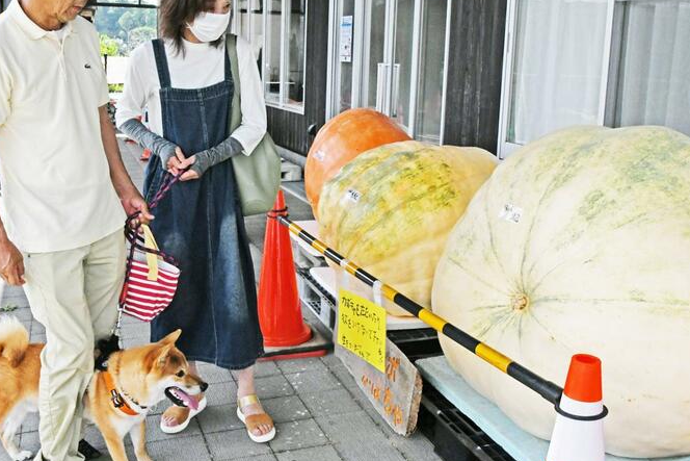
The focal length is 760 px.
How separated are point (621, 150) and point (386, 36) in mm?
5568

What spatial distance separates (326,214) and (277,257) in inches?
19.1

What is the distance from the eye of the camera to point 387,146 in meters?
4.42

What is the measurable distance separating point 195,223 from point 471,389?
139cm

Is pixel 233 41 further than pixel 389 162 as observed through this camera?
No

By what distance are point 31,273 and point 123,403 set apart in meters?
0.62

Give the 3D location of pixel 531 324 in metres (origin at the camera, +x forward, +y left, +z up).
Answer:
(2.67, -0.65, -0.32)

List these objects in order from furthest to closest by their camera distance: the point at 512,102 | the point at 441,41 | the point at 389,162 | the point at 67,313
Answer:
1. the point at 441,41
2. the point at 512,102
3. the point at 389,162
4. the point at 67,313

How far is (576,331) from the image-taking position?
2530 millimetres

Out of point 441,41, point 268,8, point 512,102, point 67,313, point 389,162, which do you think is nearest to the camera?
point 67,313

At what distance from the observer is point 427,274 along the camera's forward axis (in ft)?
12.7

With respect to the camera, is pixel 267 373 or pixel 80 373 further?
pixel 267 373

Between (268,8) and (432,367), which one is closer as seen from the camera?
(432,367)

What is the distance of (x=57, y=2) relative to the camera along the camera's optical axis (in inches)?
101

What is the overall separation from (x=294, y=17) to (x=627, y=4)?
7.51 metres

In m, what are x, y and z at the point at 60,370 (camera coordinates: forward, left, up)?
(2.80, 1.05, -0.52)

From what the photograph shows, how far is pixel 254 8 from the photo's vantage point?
534 inches

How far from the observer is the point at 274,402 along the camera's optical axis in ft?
12.5

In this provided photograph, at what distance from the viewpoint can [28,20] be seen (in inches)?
100

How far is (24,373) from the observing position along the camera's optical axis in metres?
2.91

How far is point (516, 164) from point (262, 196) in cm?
114

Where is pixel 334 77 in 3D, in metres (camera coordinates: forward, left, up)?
(9.46, 0.14, 1.92)

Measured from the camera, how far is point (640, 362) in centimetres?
244
